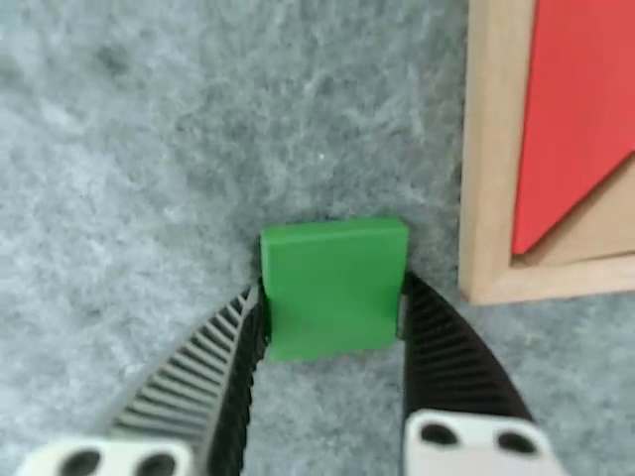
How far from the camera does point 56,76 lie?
10.0 centimetres

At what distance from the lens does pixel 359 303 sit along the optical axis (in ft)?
0.386

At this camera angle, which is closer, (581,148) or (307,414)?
(581,148)

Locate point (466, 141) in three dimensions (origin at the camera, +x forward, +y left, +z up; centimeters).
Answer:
(10.5, -3.6, 2.2)

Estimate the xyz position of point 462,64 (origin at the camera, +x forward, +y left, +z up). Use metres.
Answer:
(0.099, -0.034, 0.037)

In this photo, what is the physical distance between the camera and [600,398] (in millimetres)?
140

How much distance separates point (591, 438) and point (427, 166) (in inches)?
4.50

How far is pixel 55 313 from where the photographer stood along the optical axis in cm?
12.9

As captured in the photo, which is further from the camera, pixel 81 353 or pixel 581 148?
pixel 81 353

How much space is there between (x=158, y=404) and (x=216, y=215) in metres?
0.047

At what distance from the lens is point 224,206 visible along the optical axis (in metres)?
0.113

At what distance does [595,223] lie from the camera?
0.110 metres

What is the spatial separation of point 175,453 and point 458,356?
0.056 m

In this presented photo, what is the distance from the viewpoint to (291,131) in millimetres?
105

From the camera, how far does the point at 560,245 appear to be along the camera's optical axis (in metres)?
0.113

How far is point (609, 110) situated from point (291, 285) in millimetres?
82

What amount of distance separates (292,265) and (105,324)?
6.2cm

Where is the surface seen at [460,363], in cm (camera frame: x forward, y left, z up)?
(9.0, -3.0, -2.6)

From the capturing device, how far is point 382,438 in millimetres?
149

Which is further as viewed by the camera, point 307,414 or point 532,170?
point 307,414

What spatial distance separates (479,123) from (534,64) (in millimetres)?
15
